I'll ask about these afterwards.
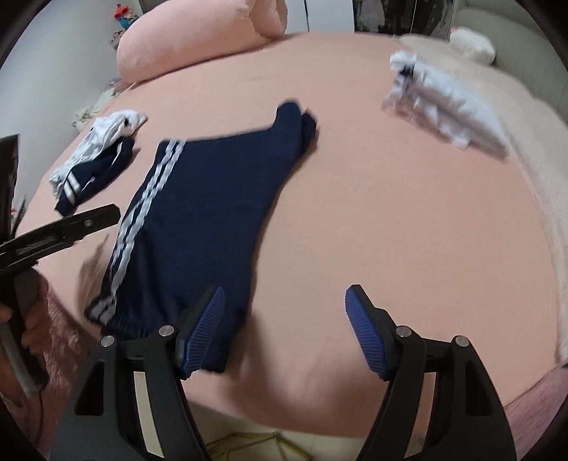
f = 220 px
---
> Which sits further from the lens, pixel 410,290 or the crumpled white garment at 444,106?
The crumpled white garment at 444,106 is the farther one.
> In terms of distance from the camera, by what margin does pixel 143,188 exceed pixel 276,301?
6.8 centimeters behind.
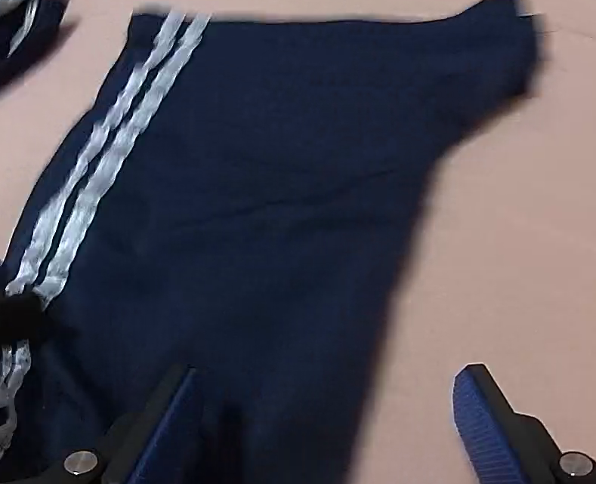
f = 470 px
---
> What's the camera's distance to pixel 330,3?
Looks like 27.0 centimeters.
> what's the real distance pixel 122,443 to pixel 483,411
Close to 7.6 centimeters.
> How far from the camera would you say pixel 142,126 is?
It's roughly 20.5 centimeters from the lens.
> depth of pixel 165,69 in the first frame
About 68.9 centimeters.
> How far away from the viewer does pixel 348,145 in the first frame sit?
Roughly 25.1 centimeters from the viewpoint.
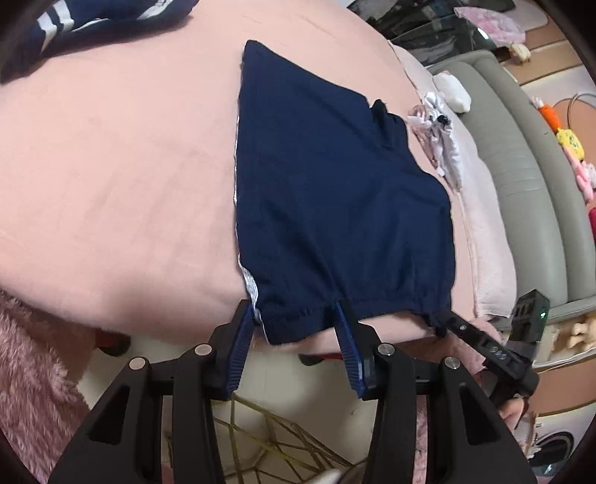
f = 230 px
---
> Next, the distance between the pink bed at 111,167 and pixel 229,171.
8.2 centimeters or so.
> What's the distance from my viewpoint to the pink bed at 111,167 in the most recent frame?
About 10.1 centimeters.
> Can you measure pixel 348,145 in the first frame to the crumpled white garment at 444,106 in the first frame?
18.1 centimeters
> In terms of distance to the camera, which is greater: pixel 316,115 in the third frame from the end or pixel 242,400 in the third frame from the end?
Pixel 316,115 in the third frame from the end is the farther one.
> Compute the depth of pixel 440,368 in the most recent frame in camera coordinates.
Pixel 440,368 in the most recent frame sits about 6.2 centimeters away.
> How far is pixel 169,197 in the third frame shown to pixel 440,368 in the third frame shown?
About 15.9 centimeters.
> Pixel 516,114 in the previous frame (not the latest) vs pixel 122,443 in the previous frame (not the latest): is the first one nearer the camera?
Nope.
